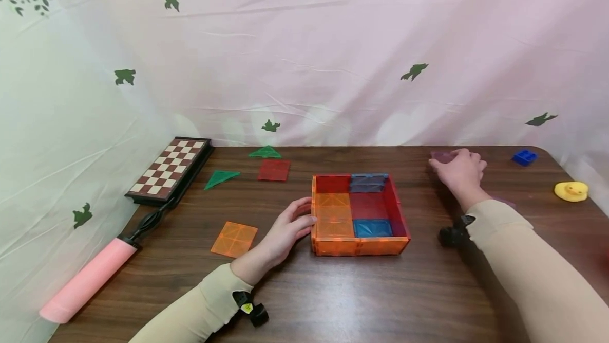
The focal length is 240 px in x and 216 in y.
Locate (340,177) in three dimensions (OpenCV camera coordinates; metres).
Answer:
(0.075, 0.014, 0.505)

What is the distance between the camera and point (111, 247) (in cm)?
44.1

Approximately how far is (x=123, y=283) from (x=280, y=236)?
0.333 metres

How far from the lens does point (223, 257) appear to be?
46.6cm

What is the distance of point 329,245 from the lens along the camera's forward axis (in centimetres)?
42.0

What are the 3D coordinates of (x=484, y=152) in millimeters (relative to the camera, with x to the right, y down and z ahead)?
(453, -54, 621)

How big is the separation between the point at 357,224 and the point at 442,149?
0.347 metres

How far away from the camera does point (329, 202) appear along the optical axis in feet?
1.772

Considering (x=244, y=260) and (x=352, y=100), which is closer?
(x=244, y=260)

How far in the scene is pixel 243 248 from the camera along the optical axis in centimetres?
47.5

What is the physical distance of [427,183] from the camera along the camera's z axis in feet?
1.860

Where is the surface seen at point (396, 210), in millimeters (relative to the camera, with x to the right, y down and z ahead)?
(173, 82, 459)

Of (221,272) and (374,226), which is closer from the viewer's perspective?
(221,272)

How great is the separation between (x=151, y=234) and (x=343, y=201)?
434 millimetres

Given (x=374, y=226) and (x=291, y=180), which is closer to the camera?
(x=374, y=226)

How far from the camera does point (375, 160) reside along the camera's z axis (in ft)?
2.053

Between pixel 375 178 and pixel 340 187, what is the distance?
0.256ft

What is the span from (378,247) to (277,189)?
10.58 inches

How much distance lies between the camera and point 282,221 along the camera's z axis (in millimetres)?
418

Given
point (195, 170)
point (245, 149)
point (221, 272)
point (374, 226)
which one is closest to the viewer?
point (221, 272)

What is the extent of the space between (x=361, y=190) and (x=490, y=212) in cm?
22.6

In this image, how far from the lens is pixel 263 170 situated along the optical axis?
2.047ft

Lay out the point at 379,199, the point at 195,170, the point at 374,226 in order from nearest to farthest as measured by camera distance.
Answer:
the point at 374,226 < the point at 379,199 < the point at 195,170
